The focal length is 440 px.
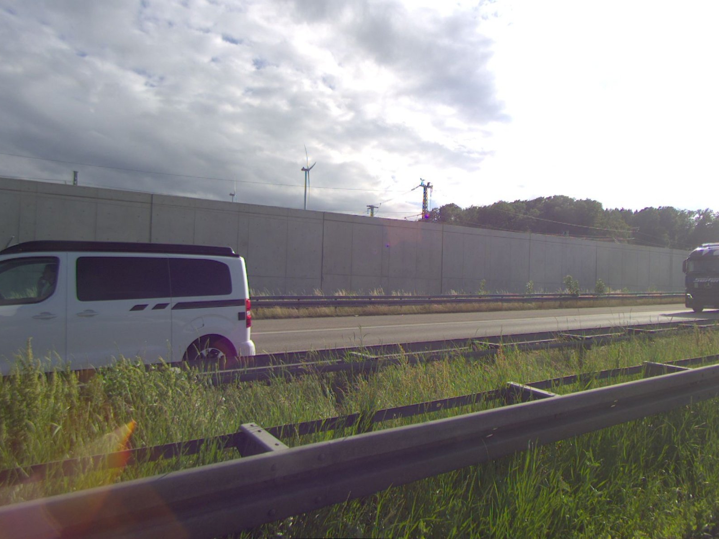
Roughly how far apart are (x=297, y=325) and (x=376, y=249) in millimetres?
23188

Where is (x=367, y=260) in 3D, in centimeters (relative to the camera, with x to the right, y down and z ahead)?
(54, -59, 2966)

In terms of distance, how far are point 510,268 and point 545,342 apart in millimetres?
32526

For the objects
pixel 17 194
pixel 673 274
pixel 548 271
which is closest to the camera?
pixel 17 194

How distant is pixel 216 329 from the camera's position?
620cm

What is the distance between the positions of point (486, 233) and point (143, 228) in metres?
25.2

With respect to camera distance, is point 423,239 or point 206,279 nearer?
point 206,279

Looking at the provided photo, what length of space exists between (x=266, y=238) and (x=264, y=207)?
1768 mm

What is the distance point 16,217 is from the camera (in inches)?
759

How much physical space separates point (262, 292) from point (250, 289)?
0.60 ft

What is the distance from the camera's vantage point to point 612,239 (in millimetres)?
45746

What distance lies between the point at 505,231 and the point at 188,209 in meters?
25.2

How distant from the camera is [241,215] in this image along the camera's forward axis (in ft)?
81.7

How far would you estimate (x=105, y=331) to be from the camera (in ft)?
17.9

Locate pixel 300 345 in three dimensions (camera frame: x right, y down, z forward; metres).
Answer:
(-0.93, 1.15, 6.93)

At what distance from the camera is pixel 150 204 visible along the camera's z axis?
22.3m

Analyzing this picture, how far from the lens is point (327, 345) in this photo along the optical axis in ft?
23.6

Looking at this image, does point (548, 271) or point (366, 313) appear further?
point (548, 271)

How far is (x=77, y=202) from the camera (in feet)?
67.4

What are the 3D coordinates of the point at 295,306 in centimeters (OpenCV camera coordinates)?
(-100, 56, 688)

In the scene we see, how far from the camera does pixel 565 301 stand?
30755mm

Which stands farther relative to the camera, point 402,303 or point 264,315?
point 402,303

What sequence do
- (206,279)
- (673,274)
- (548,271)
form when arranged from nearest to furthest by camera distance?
(206,279) < (548,271) < (673,274)
